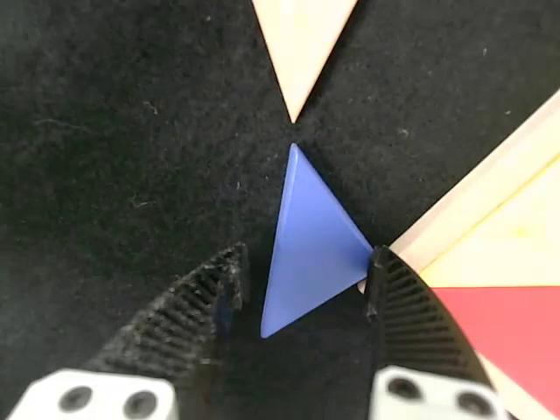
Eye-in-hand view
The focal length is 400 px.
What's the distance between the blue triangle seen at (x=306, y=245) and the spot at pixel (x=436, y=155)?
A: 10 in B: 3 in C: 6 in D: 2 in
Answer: D
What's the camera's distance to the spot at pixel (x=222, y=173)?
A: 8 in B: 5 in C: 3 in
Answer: B
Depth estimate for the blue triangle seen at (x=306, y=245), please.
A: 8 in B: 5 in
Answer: B
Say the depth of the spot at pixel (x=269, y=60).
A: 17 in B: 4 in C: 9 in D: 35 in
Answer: B
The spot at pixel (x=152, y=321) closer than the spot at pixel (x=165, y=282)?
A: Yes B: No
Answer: A
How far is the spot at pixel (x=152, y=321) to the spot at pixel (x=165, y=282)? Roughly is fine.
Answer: 2 in
